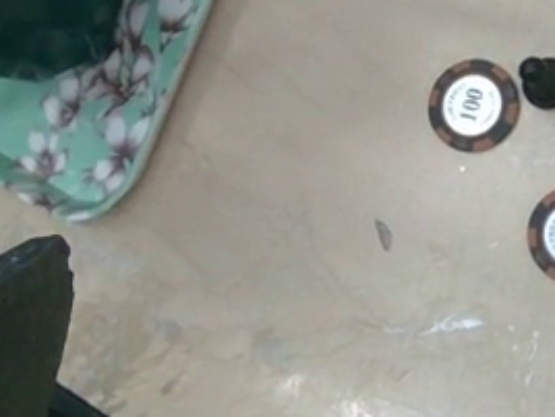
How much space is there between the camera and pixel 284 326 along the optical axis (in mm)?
419

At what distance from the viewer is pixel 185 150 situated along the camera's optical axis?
457mm

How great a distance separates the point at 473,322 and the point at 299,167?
0.109 meters

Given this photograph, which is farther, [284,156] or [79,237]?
[79,237]

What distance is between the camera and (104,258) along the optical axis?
478mm

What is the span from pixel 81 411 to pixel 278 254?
0.138 m

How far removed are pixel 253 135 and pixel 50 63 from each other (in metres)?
0.107

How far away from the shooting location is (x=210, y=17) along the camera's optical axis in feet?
1.498

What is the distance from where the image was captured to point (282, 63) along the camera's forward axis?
43.2 centimetres

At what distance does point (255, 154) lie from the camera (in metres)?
0.435

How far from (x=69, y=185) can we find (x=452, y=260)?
0.219 metres

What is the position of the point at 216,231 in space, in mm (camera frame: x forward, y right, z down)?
(443, -29, 11)

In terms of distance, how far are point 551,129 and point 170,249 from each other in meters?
0.198

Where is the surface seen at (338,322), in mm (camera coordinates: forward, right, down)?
(406, 28, 50)

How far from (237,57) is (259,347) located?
0.141m

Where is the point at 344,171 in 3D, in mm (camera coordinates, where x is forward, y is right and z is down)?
(410, 31, -17)

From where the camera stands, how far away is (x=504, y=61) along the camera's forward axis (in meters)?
0.374

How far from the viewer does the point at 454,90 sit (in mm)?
384

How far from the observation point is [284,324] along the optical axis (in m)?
0.419
